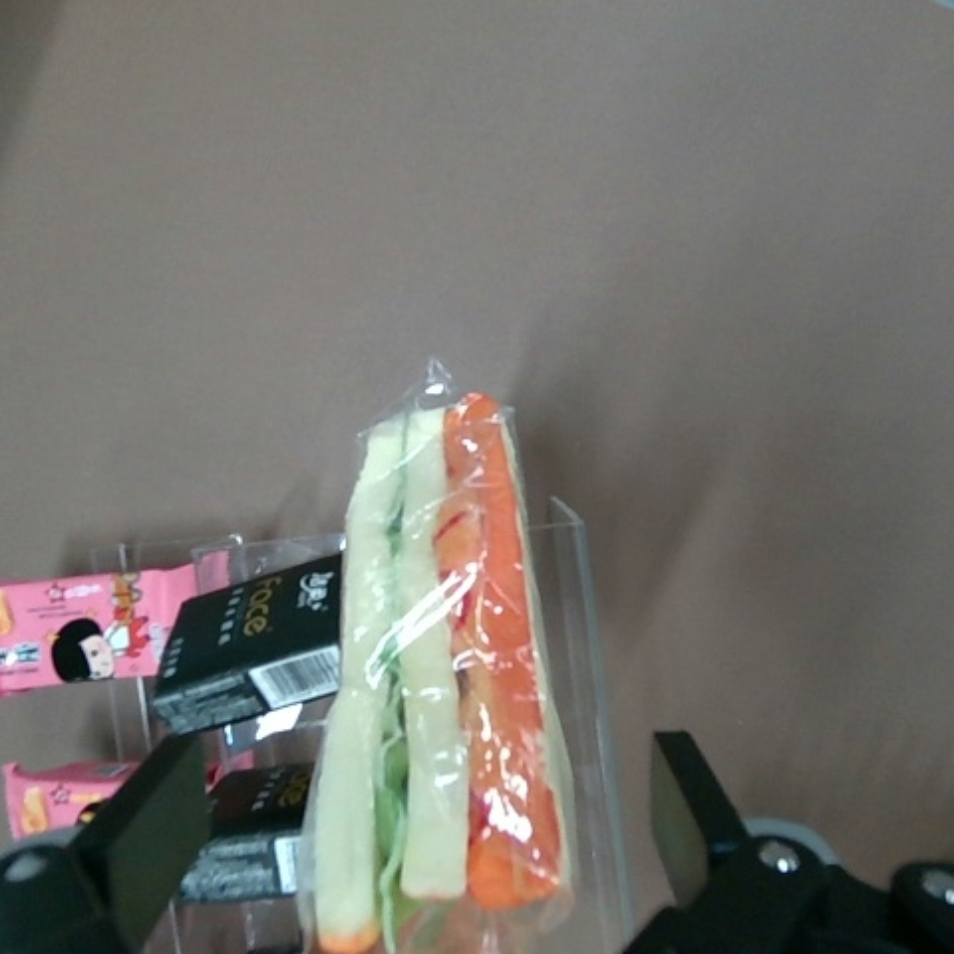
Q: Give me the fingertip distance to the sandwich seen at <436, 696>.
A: 0.7 inches
